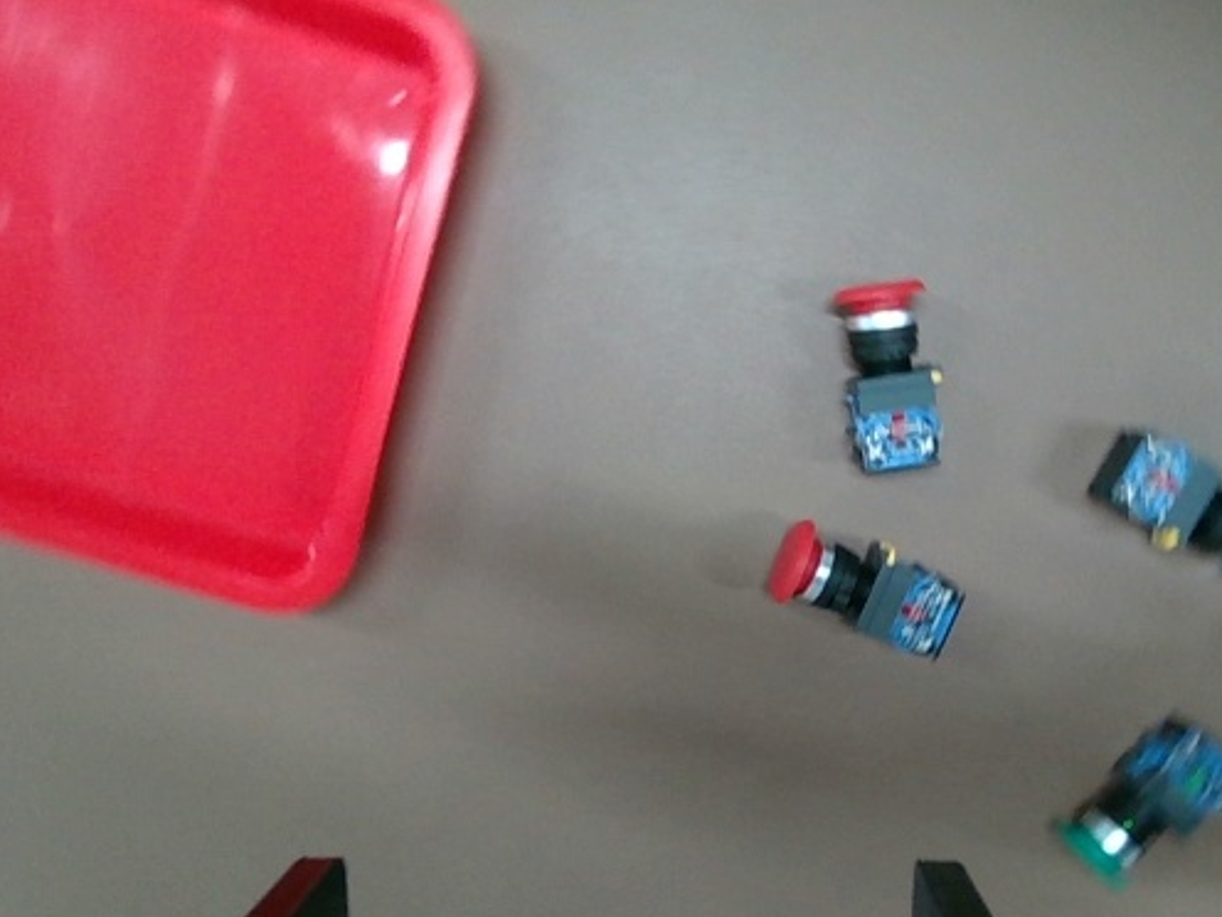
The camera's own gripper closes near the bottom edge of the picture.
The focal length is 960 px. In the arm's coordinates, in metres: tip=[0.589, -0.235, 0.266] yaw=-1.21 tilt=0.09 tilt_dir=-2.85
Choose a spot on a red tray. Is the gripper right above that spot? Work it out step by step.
Red tray: at (178, 131)
Going straight down, the gripper lands at: (673, 548)
Gap right in the picture ≈ -0.209 m
Gap up in the picture ≈ 0.186 m
Picture right, in the arm's axes = (cos(yaw), sin(yaw)) = (cos(-1.21), sin(-1.21)) = (0.353, -0.936)
Picture up, in the arm's axes = (-sin(yaw), cos(yaw)) = (0.936, 0.353)
Move = gap right × picture right + gap up × picture up = -0.209 × (0.353, -0.936) + 0.186 × (0.936, 0.353) = (0.100, 0.261) m
Goal = tip + move = (0.589, -0.235) + (0.100, 0.261) = (0.689, 0.026) m
Length of the move = √(0.100² + 0.261²) = 0.280 m
Lined up (within 0.02 m)? 0.280 ≥ 0.02, so no
